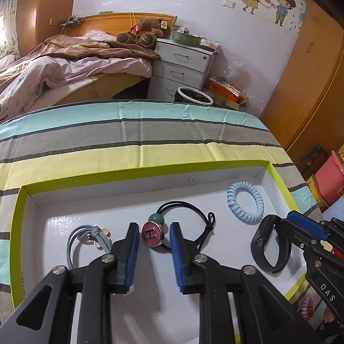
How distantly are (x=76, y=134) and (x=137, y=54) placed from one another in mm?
970

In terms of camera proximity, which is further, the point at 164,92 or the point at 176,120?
the point at 164,92

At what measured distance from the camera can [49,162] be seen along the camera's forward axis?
148mm

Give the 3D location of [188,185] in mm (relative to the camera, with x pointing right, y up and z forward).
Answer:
(17, -14, 168)

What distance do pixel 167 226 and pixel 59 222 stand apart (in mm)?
98

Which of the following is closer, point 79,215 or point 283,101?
point 79,215

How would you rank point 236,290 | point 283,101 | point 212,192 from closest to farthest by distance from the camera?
point 236,290
point 212,192
point 283,101

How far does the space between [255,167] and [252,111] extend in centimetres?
154.0

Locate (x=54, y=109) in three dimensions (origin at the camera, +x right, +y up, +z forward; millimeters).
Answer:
(-191, 111, 204)

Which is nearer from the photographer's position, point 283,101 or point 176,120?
point 176,120

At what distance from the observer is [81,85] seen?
0.573m

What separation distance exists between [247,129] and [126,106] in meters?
0.237

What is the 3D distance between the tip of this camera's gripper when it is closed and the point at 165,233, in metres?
0.012

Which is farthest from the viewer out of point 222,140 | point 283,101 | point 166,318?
point 283,101

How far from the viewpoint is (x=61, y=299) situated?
40 millimetres

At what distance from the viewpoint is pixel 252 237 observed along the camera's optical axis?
15.0 centimetres

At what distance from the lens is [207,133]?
0.815ft

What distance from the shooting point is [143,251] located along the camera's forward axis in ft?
0.384

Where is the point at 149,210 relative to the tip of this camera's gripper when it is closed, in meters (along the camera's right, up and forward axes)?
(-0.007, 0.010, 0.015)

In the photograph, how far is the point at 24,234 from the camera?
0.080 meters

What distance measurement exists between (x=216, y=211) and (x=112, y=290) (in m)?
0.126

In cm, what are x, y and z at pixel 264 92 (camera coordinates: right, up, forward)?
(90.2, 77.0, 125.0)

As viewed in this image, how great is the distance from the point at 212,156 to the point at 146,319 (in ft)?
0.660

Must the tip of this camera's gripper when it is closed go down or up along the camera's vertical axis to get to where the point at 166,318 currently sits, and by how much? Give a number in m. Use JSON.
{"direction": "down", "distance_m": 0.064}

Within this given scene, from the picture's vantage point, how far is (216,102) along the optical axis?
1.278 meters

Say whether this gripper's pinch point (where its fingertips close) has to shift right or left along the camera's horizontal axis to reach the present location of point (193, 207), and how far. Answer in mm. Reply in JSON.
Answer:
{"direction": "right", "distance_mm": 33}

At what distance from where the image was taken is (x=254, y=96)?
1312mm
